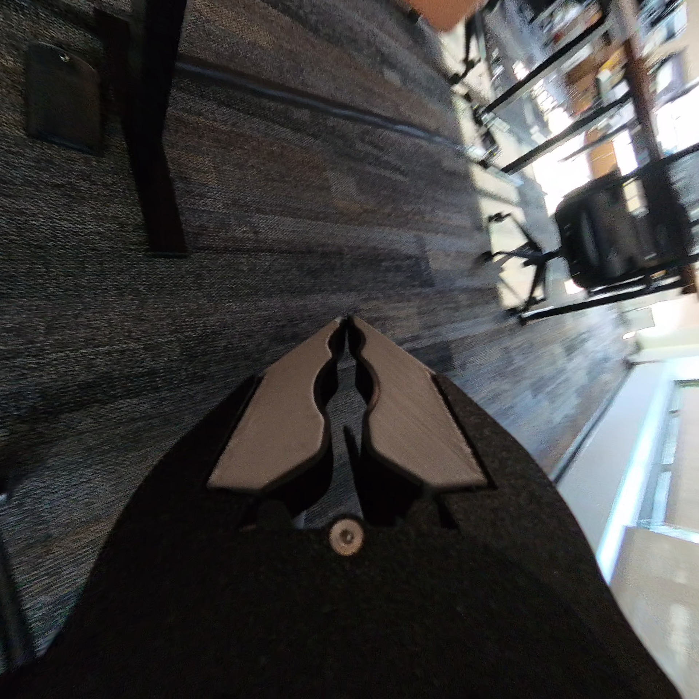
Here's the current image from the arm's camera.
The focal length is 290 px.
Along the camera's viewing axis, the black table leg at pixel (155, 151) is 0.674m out.
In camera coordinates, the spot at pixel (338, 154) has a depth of 1.095m.
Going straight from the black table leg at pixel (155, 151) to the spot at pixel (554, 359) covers 2.530m.
